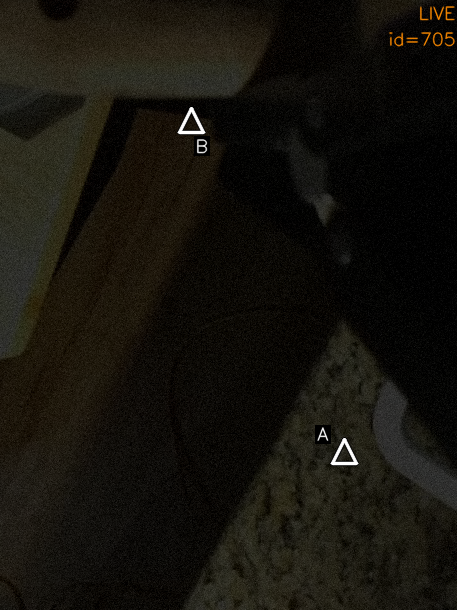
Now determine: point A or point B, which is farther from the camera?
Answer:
point B
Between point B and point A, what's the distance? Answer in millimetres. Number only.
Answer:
1154
